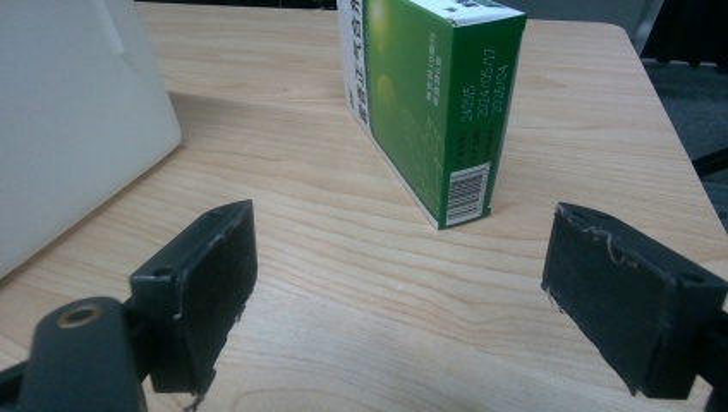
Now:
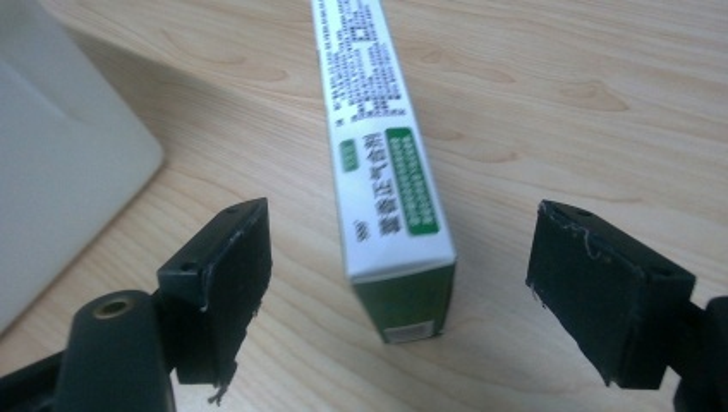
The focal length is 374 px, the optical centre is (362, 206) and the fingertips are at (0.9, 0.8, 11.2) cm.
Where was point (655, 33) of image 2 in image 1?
[563, 54]
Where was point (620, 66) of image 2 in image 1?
[549, 68]
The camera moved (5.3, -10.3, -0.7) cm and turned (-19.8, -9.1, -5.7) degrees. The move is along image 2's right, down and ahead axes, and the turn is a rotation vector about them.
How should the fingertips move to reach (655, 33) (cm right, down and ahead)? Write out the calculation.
Match in image 1: (563, 54)
Lens distortion: small
With the camera's turn undone = (563, 54) rotated by (19.8, 9.1, 5.7) degrees = (743, -130)
Shift in y = -130 − 33 = -163 px
Pixels from centre = -130 − 206 = -336 px
Depth = (focal length × move down − pixels from centre × move ahead) ÷ shift = (374 × (-10.3) − (-336) × (-0.7)) ÷ (-163) = (-3852.2 − 235.2) ÷ (-163) = -4087.4 ÷ (-163) = 25.1 cm
Right of the camera ≈ 19.9 cm
Down from the camera ≈ -11.7 cm
From the fingertips = (right, down, depth) − fingertips = (19.9, -11.7, 25.1) − (0.9, 0.8, 11.2) = (19.0, -12.5, 13.9) cm
If I closed now, would that point be between the fingertips? no
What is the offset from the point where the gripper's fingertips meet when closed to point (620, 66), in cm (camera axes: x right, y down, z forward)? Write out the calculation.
Match in image 1: (549, 68)
Lens distortion: small
With the camera's turn undone = (549, 68) rotated by (19.8, 9.1, 5.7) degrees = (714, -107)
Shift in y = -107 − 66 = -173 px
Pixels from centre = -107 − 206 = -313 px
Depth = (focal length × move down − pixels from centre × move ahead) ÷ shift = (374 × (-10.3) − (-313) × (-0.7)) ÷ (-173) = (-3852.2 − 219.1) ÷ (-173) = -4071.3 ÷ (-173) = 23.5 cm
Right of the camera ≈ 16.4 cm
Down from the camera ≈ -9.0 cm
From the fingertips = (right, down, depth) − fingertips = (16.4, -9.0, 23.5) − (0.9, 0.8, 11.2) = (15.5, -9.8, 12.3) cm
If I closed now, would that point be between the fingertips? no
